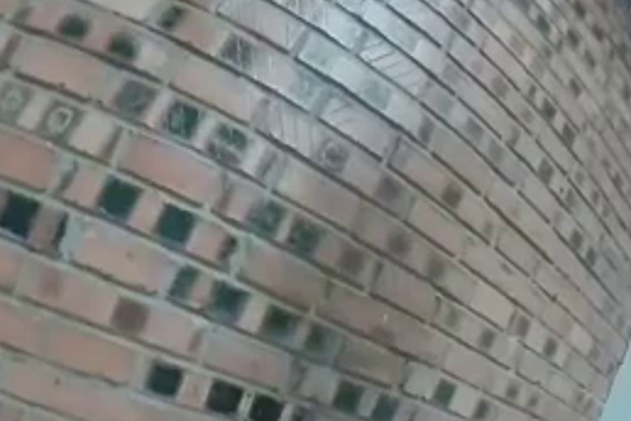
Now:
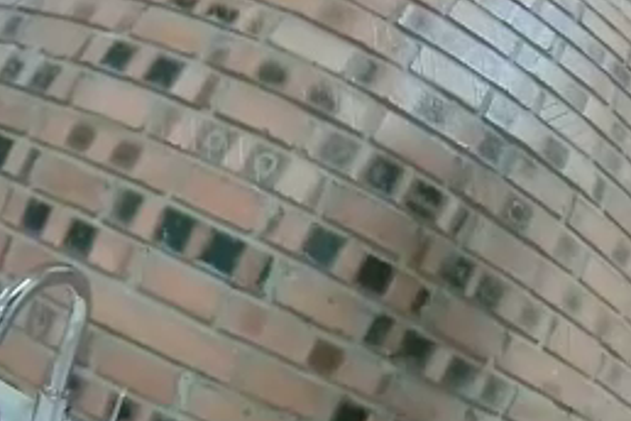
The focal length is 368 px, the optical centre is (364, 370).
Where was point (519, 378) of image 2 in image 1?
[346, 325]
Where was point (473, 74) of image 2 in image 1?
[288, 15]
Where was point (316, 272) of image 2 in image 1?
[113, 227]
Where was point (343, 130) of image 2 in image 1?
[141, 78]
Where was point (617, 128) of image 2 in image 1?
[450, 70]
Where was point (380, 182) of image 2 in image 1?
[179, 128]
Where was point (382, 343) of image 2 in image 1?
[189, 297]
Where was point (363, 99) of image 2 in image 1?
[164, 44]
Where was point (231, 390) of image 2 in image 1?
[38, 360]
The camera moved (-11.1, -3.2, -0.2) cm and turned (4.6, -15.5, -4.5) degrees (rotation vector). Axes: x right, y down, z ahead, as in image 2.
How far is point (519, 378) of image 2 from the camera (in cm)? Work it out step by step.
Match in image 1: (346, 325)
Lens distortion: too large to triangulate
Depth by eye ≈ 52.7 cm
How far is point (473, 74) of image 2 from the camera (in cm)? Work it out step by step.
Match in image 1: (288, 15)
Lens distortion: too large to triangulate
Depth by eye ≈ 43.3 cm
